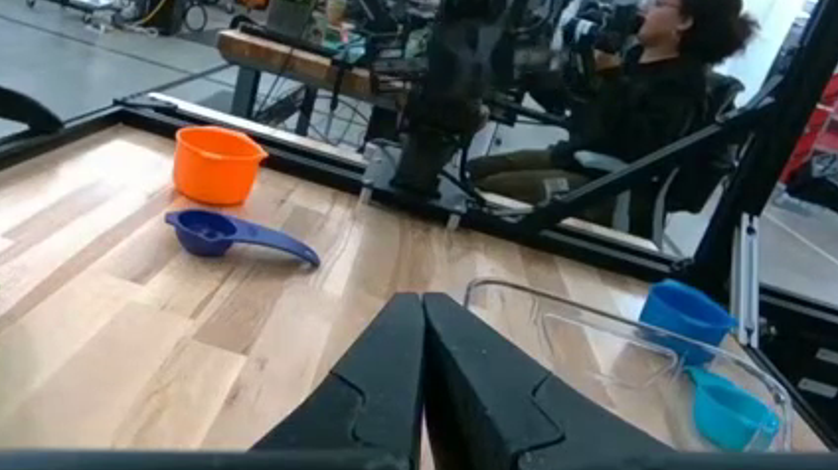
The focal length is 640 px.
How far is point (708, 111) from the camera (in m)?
1.964
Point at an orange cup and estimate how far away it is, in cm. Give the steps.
Pixel: (220, 156)
Opposite edges: (174, 161), (258, 170)
Span in the image = √((258 - 174)² + (170 - 161)²) = 84 px
Real span ≈ 8.1 cm
Distance = focal length · real span / span in the image = 640 · 8.1 / 84 = 61.7 cm
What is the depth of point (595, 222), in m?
0.861
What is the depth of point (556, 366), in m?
0.513
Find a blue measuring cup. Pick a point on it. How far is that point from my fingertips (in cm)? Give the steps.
Where the fingertips would meet: at (427, 324), depth ≈ 11.0 cm
Blue measuring cup: at (212, 230), depth ≈ 54.1 cm
Forward = object depth - fingertip depth = 54.1 - 11.0 = 43.1 cm
Right of the fingertips ≈ -14.1 cm
Down from the fingertips ≈ -0.4 cm
Distance = √(forward² + right² + down²) = √(43.1² + (-14.1)² + (-0.4)²) = 45.3 cm
